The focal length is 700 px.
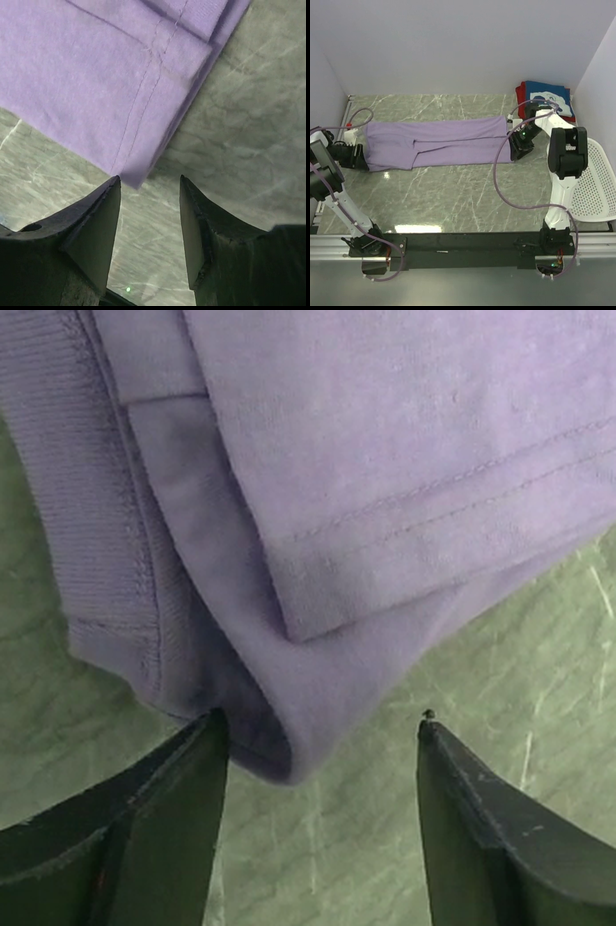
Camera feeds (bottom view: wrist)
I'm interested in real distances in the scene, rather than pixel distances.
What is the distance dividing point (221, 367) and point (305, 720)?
0.220 feet

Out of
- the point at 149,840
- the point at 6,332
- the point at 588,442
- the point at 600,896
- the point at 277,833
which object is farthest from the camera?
the point at 277,833

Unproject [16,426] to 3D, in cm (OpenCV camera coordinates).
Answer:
(-5.0, -3.3, 12.4)

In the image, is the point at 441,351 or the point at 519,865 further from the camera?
the point at 441,351

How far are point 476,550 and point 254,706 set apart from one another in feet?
0.180

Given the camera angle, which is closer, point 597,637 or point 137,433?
point 137,433

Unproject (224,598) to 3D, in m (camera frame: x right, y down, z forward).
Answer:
(-0.015, -0.003, 0.130)

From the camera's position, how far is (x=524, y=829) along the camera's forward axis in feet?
0.279

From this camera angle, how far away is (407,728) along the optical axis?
184mm

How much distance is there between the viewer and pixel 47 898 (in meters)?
0.063

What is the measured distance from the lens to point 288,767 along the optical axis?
0.480 ft

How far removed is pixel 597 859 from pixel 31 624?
0.112m

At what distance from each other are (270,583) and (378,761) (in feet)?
0.245

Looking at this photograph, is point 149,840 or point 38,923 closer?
point 38,923

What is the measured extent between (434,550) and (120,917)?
86mm

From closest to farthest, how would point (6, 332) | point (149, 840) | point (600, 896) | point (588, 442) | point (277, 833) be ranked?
point (600, 896) → point (149, 840) → point (6, 332) → point (588, 442) → point (277, 833)

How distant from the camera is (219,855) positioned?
0.176 meters

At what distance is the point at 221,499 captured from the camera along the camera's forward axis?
0.412 feet

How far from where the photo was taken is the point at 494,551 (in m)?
0.140

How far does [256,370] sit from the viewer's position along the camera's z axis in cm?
12.0

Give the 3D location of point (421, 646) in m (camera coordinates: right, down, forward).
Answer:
(0.024, 0.006, 0.147)

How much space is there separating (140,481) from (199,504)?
11mm

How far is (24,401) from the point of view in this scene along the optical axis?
0.122 m
